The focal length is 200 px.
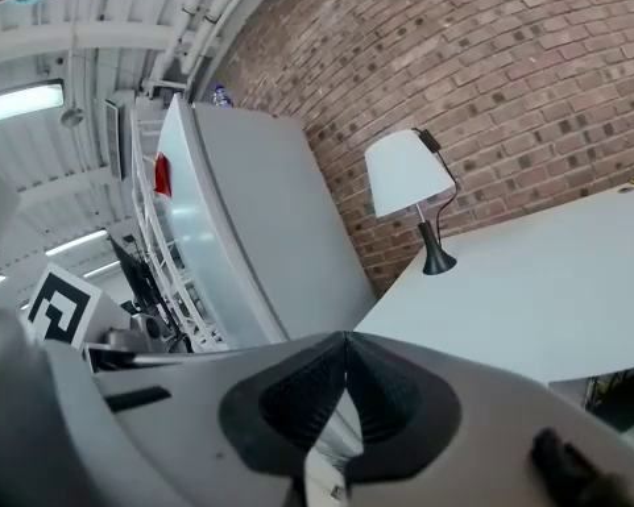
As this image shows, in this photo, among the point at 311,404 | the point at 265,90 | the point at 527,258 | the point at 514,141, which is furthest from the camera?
the point at 265,90

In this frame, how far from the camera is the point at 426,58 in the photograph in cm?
46.8

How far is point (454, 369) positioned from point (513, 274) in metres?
0.412

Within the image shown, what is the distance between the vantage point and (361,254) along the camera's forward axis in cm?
99.5

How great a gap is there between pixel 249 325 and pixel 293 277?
0.204 m

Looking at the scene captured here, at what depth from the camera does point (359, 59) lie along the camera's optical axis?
2.035ft

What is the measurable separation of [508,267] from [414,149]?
0.345 metres

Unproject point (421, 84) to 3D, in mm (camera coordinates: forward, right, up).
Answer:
(529, 376, 635)

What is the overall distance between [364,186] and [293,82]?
2.350 ft

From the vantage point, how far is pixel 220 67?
3.875 ft

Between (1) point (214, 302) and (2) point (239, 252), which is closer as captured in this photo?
(2) point (239, 252)

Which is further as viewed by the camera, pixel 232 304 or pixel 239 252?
pixel 232 304

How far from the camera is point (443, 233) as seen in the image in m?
0.701

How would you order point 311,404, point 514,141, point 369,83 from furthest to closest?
1. point 369,83
2. point 514,141
3. point 311,404

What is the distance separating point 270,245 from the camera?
0.623 meters

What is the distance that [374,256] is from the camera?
0.950 metres

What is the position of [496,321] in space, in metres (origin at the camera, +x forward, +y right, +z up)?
(0.232, 0.272, -0.116)

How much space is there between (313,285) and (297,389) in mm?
635

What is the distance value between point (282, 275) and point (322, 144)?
0.683m

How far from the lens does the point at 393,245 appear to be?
0.865 meters

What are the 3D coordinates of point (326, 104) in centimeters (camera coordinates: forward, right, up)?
(80.4, 2.5, 71.1)

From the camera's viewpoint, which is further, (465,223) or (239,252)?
(465,223)

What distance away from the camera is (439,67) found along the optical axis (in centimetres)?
45.8
